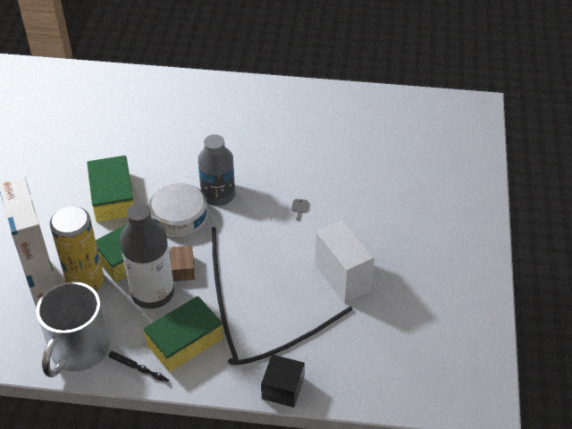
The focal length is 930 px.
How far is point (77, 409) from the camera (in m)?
1.926
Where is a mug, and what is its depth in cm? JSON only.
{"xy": [67, 315], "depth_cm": 125.5}
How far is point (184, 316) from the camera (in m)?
1.236
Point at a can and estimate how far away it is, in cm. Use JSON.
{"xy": [77, 247], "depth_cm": 122.8}
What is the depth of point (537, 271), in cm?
217.0
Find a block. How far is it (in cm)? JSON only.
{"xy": [182, 263], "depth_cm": 131.3}
